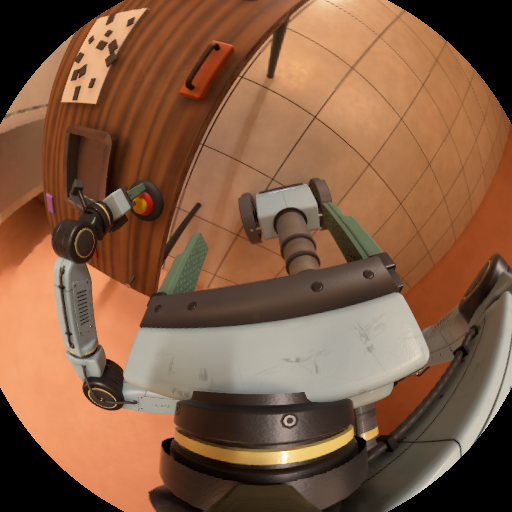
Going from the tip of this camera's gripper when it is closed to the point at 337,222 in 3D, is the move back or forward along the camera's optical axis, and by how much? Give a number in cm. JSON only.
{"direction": "back", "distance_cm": 4.2}

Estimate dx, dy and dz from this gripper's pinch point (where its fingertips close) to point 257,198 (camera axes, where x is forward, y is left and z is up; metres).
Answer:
(0.864, -0.004, 0.323)

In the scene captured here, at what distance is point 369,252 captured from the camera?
0.255 ft

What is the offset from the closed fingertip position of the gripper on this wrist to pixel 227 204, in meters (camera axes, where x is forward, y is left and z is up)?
(1.119, 0.222, 0.366)

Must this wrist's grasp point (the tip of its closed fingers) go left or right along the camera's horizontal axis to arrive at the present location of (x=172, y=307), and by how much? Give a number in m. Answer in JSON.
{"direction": "left", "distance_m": 0.042}

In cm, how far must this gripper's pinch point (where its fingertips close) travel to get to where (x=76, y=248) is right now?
26.8

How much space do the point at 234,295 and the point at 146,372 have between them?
4.7cm

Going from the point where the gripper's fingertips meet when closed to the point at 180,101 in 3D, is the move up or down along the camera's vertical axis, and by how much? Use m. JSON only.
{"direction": "up", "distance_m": 0.295}

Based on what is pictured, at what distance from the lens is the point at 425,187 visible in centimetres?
101.0

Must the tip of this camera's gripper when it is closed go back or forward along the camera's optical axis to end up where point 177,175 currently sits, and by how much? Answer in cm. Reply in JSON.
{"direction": "forward", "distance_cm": 19.3}

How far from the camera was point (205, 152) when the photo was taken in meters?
1.014

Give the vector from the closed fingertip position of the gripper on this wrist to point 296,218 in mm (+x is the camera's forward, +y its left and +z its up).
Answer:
(677, -195, 159)

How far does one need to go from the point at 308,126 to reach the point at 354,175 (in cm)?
50.6

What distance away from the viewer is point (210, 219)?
135.1 centimetres

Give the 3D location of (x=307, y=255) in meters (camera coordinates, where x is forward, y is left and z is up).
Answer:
(0.634, -0.194, 0.002)

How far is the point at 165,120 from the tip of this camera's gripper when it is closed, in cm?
35.1

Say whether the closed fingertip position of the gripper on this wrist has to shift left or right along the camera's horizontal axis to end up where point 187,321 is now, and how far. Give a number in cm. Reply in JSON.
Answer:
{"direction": "left", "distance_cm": 3.2}

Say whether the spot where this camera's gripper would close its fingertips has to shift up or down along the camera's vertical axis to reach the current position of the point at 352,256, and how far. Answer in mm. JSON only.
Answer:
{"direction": "down", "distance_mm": 26}

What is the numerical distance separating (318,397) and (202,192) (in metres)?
1.347

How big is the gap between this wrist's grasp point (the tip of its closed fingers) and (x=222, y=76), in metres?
0.341
